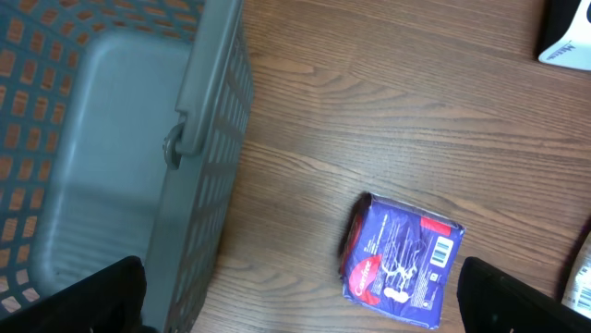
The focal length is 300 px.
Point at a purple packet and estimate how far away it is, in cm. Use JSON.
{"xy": [404, 240], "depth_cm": 34.7}
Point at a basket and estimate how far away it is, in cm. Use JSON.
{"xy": [114, 63], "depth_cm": 41.8}
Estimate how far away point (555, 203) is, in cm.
39.9
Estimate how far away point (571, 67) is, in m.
0.40
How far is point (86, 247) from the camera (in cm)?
41.2
